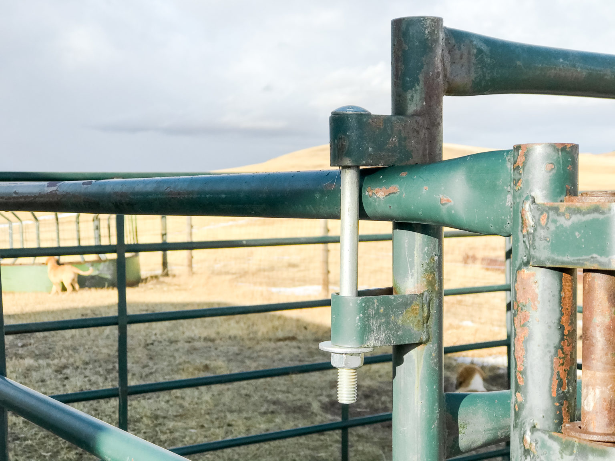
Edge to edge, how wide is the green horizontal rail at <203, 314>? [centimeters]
3.6
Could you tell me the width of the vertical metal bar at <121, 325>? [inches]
1.7
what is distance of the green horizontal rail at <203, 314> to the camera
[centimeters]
478.4
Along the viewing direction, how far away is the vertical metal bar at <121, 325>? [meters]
4.520
